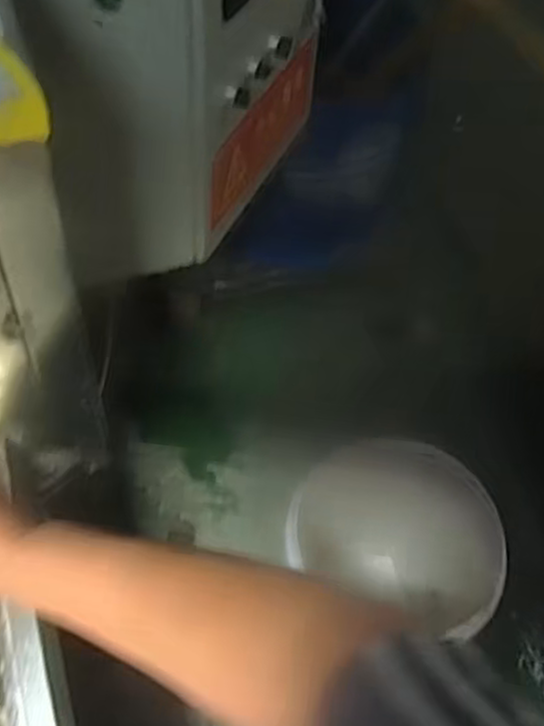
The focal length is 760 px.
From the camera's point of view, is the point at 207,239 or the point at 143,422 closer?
the point at 207,239

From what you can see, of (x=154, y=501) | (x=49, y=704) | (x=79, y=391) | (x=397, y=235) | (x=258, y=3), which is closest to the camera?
(x=49, y=704)

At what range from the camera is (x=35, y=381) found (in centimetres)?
74.0

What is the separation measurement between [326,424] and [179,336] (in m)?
0.390

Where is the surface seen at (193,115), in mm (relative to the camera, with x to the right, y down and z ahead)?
(-94, -297, 894)

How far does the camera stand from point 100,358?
1.374 metres

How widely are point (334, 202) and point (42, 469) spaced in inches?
41.62

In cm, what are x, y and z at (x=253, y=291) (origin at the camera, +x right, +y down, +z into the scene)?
(-4.2, -16.9, 176.1)

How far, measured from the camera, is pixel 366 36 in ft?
5.128

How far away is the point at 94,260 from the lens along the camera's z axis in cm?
99.3

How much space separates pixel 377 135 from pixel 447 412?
63.0cm

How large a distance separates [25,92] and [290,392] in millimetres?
1314

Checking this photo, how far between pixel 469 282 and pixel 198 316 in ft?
2.001

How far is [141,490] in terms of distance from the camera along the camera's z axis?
152.3 centimetres

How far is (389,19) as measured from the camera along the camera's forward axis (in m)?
1.545

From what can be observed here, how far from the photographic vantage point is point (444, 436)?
1.694m

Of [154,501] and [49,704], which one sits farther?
[154,501]

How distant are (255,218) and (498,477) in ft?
2.500

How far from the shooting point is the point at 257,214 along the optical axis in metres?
1.710

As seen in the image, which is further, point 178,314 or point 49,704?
point 178,314

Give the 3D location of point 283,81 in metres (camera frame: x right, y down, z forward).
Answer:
(0.016, -0.415, 1.095)

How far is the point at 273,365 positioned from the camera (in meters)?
1.773

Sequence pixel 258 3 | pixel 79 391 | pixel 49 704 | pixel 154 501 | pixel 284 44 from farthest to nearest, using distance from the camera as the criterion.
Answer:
pixel 154 501, pixel 284 44, pixel 258 3, pixel 79 391, pixel 49 704
